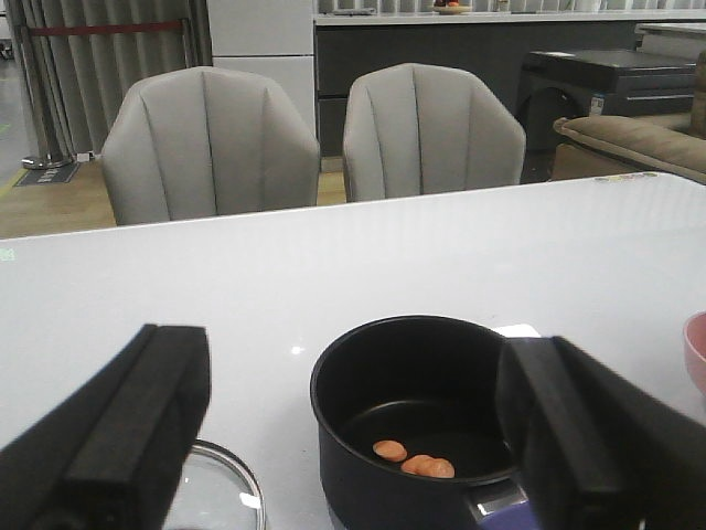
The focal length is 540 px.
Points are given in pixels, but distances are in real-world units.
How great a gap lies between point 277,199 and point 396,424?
93.5 cm

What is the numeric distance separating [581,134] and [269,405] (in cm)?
164.8

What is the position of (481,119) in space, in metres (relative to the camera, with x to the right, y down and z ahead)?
(0.329, -0.310, 1.396)

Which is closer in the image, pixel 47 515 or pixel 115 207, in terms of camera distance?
pixel 47 515

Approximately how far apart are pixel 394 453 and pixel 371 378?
0.065 meters

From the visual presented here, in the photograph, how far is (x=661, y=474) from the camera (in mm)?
70

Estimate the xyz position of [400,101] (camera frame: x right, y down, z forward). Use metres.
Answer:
(0.121, -0.359, 1.396)

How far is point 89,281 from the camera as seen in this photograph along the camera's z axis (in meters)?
0.683

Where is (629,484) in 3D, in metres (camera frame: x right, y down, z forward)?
(0.038, 0.033, 0.074)

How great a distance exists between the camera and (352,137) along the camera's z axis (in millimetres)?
1286

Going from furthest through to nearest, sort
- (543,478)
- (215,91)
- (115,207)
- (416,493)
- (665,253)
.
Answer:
(215,91) > (115,207) > (665,253) > (416,493) > (543,478)

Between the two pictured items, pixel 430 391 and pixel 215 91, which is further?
pixel 215 91

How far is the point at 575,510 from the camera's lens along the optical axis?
0.075 metres

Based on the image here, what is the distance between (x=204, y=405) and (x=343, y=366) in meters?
0.343

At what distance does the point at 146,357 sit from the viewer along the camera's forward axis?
0.094 meters

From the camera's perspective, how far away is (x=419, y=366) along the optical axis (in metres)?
0.463

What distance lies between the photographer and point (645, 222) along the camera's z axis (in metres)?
0.858

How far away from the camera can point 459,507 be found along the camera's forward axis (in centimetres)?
31.0

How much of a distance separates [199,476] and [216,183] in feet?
3.303

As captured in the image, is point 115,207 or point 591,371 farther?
point 115,207

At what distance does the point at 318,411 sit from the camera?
1.143 feet

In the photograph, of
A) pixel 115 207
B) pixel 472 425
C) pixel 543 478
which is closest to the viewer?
pixel 543 478

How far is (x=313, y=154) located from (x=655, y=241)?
743 mm
